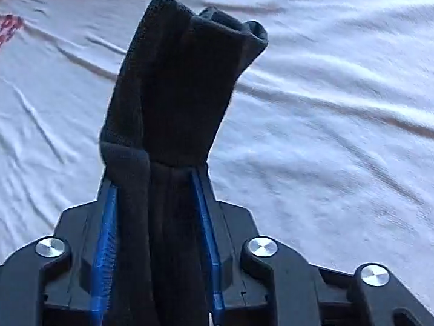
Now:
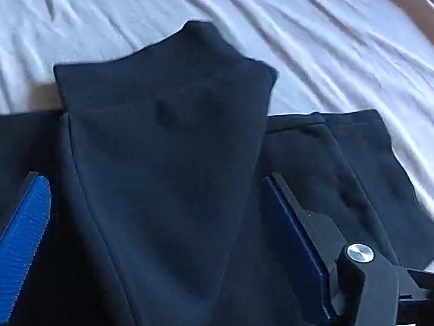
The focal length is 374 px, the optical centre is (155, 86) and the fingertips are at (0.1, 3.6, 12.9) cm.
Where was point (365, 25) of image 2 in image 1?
out of view
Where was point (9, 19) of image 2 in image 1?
[39, 183]
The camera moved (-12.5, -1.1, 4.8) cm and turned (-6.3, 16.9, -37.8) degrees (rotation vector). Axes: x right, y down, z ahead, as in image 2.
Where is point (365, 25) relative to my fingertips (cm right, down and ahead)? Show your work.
Match in image 1: out of view, so can't triangulate
Depth ~ 29.5 cm
Right of the camera ~ 18.9 cm
Down from the camera ~ -5.4 cm
From the fingertips = (right, down, depth) - fingertips = (18.9, -5.4, 29.5) - (0.1, 3.6, 12.9) = (18.8, -9.0, 16.6) cm
Between the fingers? no
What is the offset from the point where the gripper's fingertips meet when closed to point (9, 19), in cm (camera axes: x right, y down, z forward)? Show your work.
Match in image 1: (39, 183)
Lens distortion: large, but it has little effect on this depth
Corrected for the turn = (39, 183) rotated by (6.3, -16.9, 37.8) degrees = (-118, 11)
Shift in x = -118 - 9 = -127 px
Pixels from centre = -118 - 155 = -273 px
Depth = (focal length * move right - pixels from centre * move ahead) / shift = (374 * (-12.5) - (-273) * 4.8) / (-127) = (-4675 - (-1310.4)) / (-127) = -3364.6 / (-127) = 26.5 cm
Right of the camera ~ -11.1 cm
Down from the camera ~ -5.1 cm
From the fingertips = (right, down, depth) - fingertips = (-11.1, -5.1, 26.5) - (0.1, 3.6, 12.9) = (-11.2, -8.7, 13.6) cm
Between the fingers? no
